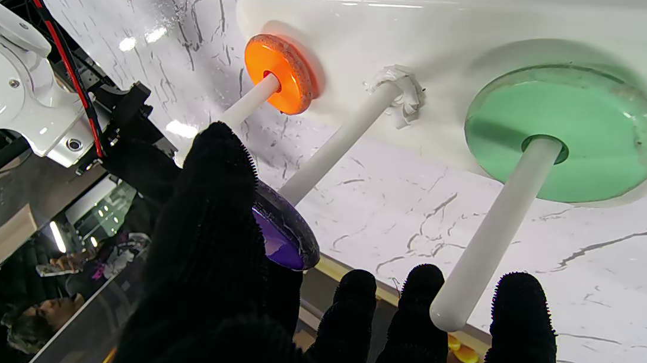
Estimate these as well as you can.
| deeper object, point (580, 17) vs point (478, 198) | Point (478, 198). |
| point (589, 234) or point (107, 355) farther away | Point (107, 355). |
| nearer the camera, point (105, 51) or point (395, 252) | Point (395, 252). |
